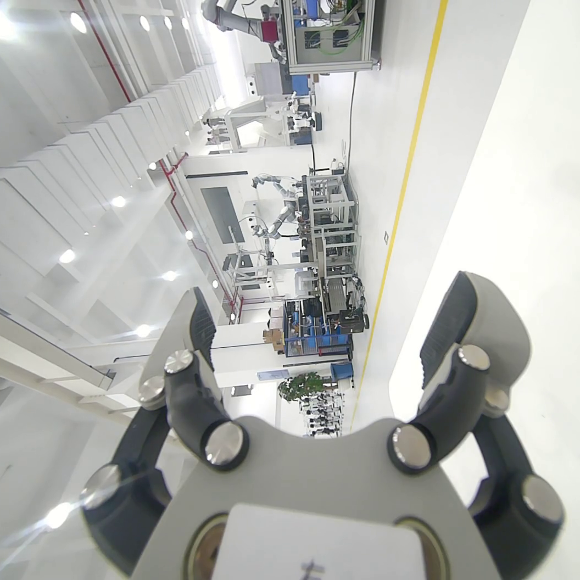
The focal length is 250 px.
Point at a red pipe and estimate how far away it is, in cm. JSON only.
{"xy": [171, 171], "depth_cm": 565.5}
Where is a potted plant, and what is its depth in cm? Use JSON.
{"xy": [301, 385], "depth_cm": 618.7}
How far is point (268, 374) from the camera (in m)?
6.207
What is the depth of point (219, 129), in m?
6.240
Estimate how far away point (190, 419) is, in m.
0.065
